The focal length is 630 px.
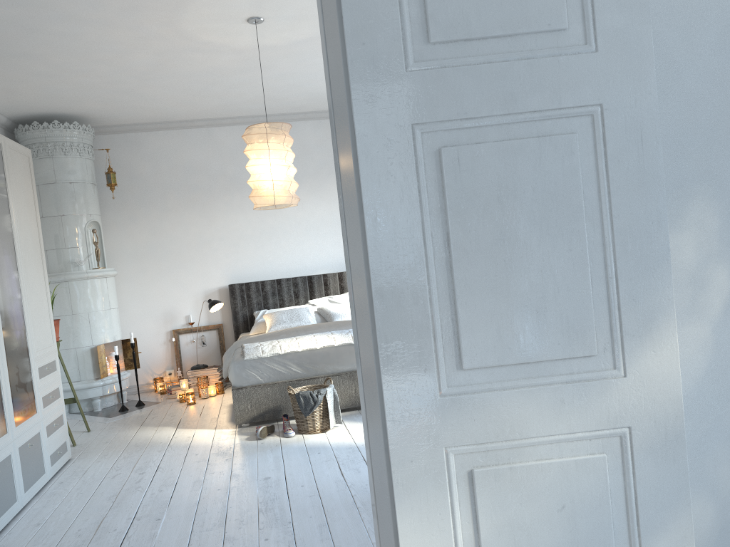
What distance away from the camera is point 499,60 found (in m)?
1.37

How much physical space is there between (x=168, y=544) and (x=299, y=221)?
14.9 feet

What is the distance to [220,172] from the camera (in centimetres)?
683

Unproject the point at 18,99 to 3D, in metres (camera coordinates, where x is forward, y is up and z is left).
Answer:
(5.31, 1.56, 2.91)

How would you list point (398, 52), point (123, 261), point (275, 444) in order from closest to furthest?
point (398, 52) → point (275, 444) → point (123, 261)

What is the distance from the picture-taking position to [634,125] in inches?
54.4

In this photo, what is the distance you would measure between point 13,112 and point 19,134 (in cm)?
24

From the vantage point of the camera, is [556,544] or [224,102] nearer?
[556,544]

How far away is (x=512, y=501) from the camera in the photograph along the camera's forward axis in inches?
55.8

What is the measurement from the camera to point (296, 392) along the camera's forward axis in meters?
4.63

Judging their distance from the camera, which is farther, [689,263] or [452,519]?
[689,263]

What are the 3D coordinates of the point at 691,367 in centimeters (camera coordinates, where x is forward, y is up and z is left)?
(161, -21, -83)

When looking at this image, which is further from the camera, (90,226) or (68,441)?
(90,226)

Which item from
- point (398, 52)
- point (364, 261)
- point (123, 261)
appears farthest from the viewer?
point (123, 261)

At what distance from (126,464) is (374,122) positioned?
3.58 metres

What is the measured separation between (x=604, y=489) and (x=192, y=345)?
19.4ft

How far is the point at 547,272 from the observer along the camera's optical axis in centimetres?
139

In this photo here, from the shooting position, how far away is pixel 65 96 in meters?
5.37

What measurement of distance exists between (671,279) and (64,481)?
12.6 feet

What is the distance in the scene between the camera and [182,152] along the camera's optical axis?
22.2 feet

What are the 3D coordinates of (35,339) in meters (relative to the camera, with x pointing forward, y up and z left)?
(4.04, -0.35, 2.11)

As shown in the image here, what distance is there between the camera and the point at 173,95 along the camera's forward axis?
18.6 ft

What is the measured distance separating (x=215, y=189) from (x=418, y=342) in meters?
5.82
